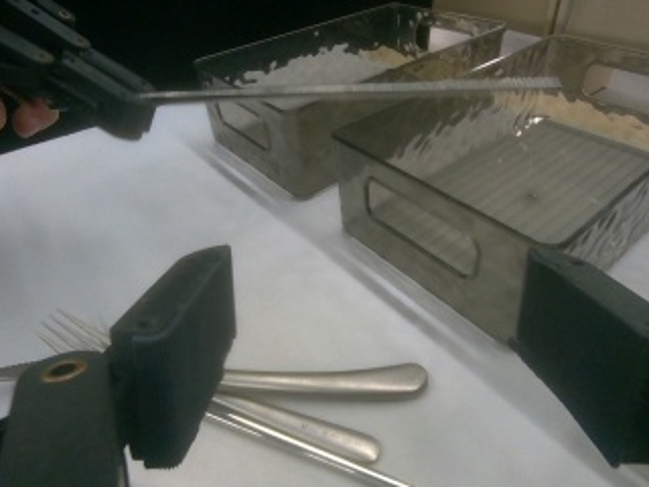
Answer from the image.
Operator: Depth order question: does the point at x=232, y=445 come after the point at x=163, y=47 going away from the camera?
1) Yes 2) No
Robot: 2)
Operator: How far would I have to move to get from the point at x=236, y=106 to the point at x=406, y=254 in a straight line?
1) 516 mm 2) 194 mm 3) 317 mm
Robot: 2)
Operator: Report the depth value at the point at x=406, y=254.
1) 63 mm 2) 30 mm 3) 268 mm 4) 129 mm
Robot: 3)
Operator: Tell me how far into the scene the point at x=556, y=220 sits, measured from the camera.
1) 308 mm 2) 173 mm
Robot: 1)
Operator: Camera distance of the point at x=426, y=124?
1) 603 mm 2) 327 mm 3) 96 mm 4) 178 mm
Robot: 2)
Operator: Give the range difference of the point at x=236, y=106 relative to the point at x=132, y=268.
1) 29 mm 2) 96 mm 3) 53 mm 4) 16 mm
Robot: 3)
